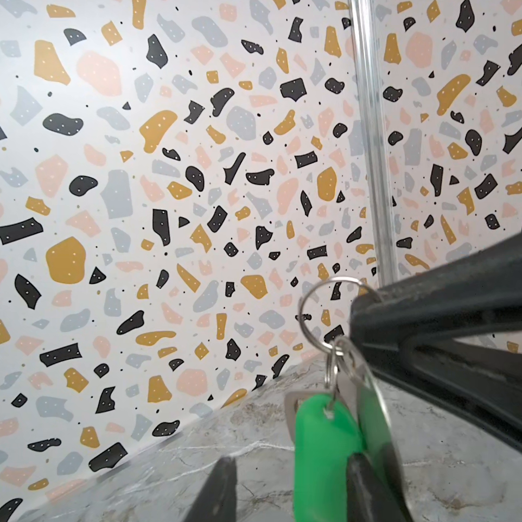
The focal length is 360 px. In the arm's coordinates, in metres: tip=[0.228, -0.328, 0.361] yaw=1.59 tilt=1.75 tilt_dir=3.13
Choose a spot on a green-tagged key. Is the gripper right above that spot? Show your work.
Green-tagged key: at (322, 464)
Spot straight below the gripper: (288, 496)
Offset right in the picture ≈ 0.010 m
Offset up in the picture ≈ 0.001 m
Picture right, in the arm's axes = (cos(yaw), sin(yaw)) = (cos(1.59), sin(1.59)) = (-0.019, 1.000)
Picture up, in the arm's axes = (-sin(yaw), cos(yaw)) = (-1.000, -0.019)
Move = offset right × picture right + offset up × picture up = 0.010 × (-0.019, 1.000) + 0.001 × (-1.000, -0.019) = (-0.001, 0.010) m
New position = tip + move = (0.228, -0.328) + (-0.001, 0.010) = (0.227, -0.318) m
Distance to move = √((-0.001)² + 0.010²) = 0.010 m
Lined up (within 0.02 m)? 0.010 < 0.02, so yes
